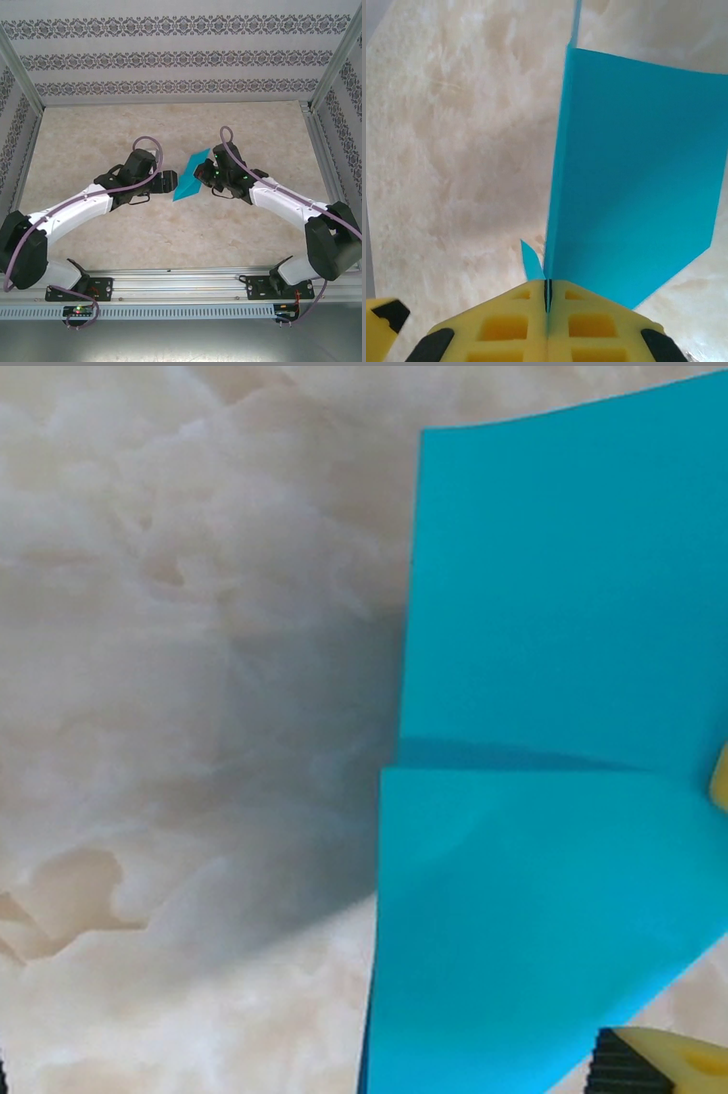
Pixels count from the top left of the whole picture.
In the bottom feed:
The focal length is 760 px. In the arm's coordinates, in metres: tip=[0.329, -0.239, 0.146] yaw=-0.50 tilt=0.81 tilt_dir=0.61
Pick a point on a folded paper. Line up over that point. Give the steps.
Folded paper: at (609, 703)
Where the gripper would land: (91, 1015)
Offset right in the image ≈ 0.083 m
Offset up in the image ≈ 0.068 m
Image right, in the arm's axes = (cos(yaw), sin(yaw)) = (cos(-0.50), sin(-0.50)) = (0.878, -0.479)
Image up, in the arm's axes = (-sin(yaw), cos(yaw)) = (0.479, 0.878)
Move = offset right × image right + offset up × image up = 0.083 × (0.878, -0.479) + 0.068 × (0.479, 0.878) = (0.105, 0.020) m
Goal = tip + move = (0.329, -0.239) + (0.105, 0.020) = (0.434, -0.219) m
Distance to move = √(0.105² + 0.020²) = 0.107 m
Lined up before moving (within 0.02 m)? 0.107 ≥ 0.02, so no
